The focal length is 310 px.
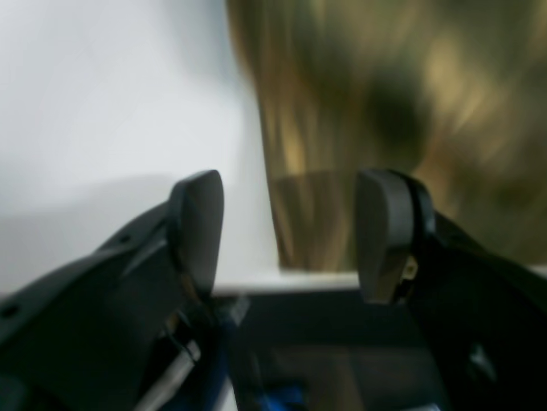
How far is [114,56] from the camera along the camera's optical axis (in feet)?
0.471

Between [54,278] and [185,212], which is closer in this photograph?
[54,278]

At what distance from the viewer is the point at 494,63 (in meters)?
0.102

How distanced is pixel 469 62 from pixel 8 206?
25.0cm

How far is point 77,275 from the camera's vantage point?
65 mm

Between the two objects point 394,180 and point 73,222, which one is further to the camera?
point 73,222

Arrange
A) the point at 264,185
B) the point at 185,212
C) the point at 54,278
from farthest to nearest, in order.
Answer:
the point at 264,185
the point at 185,212
the point at 54,278

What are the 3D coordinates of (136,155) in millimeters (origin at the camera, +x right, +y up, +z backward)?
(-66, 24, -156)

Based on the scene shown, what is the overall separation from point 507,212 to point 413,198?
0.216 feet

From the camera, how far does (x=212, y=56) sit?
0.428ft

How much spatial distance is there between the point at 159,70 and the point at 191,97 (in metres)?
0.018

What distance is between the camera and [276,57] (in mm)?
123

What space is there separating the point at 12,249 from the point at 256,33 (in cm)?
20.3

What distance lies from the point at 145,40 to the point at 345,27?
0.278ft

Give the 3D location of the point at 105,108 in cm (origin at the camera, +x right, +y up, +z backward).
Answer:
(-8.0, 4.6, -15.4)

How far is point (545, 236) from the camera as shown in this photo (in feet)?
0.372

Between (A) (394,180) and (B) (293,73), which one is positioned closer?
(A) (394,180)

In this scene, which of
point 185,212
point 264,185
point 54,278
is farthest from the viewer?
point 264,185

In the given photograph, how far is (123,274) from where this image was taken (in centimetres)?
7.1

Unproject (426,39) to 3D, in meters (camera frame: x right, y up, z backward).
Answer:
(0.054, 0.059, -0.106)

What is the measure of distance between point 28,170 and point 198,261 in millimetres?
147

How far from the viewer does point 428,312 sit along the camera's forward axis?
8.1cm

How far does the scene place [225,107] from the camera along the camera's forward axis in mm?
135
